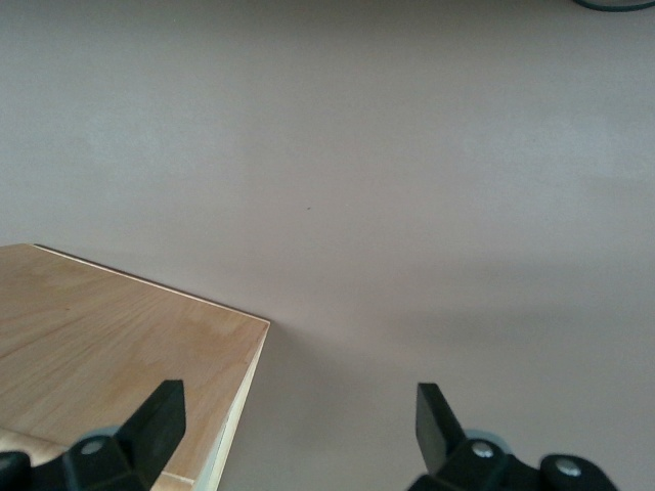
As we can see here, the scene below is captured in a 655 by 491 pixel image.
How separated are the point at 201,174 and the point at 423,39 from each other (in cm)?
33.5

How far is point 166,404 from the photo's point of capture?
118 mm

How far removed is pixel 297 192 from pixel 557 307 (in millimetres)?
399

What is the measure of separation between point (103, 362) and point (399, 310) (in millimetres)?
367

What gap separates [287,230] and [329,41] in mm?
249

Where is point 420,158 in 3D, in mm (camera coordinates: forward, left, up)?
(540, -115, 113)

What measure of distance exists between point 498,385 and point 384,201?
1.062 ft

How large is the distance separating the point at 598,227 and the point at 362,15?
1.366 ft

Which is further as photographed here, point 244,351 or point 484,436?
point 484,436

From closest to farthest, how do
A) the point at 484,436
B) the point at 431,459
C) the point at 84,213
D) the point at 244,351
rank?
the point at 431,459
the point at 244,351
the point at 84,213
the point at 484,436

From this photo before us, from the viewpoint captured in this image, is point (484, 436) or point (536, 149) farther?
point (484, 436)

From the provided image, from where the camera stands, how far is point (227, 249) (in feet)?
1.869

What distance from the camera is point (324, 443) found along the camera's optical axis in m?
0.627

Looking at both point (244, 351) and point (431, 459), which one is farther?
point (244, 351)

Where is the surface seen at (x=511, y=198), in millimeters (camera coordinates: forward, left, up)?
(546, -238, 59)

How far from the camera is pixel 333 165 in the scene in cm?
54.4

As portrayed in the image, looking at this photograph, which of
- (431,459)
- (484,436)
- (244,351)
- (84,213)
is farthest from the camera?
(484,436)

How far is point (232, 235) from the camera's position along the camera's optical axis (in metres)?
0.565

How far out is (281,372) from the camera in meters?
0.603

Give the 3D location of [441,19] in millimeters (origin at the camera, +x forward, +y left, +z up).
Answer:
(503, -133, 274)

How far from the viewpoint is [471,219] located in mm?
553

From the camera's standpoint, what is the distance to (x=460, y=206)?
55.0 cm

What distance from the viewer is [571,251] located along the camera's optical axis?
1.836 feet
